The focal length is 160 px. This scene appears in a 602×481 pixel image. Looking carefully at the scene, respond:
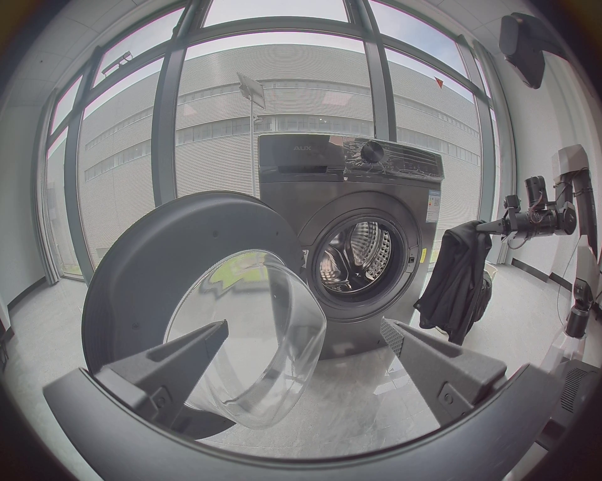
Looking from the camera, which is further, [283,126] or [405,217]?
[283,126]

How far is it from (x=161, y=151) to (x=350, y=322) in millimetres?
1384

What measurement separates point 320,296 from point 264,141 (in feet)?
1.548

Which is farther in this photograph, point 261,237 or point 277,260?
point 277,260

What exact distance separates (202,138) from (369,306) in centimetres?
132.5

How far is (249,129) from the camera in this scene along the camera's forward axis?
88.8cm

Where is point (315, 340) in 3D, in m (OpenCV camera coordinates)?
(0.032, 0.210, 0.308)

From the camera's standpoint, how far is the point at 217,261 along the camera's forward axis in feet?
0.616

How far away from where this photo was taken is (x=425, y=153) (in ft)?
1.299

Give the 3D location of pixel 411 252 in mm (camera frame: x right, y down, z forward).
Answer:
(387, 42, 497)

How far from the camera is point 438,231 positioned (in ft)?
4.061

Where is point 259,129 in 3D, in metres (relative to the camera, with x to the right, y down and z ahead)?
(-0.257, -0.695, 0.878)

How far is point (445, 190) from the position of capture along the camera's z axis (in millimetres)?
1128

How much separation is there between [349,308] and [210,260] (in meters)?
0.497

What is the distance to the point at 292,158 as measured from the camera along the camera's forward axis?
1.199 ft

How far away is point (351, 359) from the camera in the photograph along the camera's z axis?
23.77 inches

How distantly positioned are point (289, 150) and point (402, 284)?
582mm

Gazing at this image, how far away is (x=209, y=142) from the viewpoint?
0.878 metres

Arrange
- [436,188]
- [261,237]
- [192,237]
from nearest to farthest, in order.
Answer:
[192,237], [261,237], [436,188]

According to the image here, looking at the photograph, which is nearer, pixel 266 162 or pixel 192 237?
pixel 192 237

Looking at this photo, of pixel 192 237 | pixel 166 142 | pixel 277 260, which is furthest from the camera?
pixel 166 142

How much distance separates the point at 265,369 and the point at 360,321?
391mm

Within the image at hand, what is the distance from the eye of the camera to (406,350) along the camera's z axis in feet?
0.212
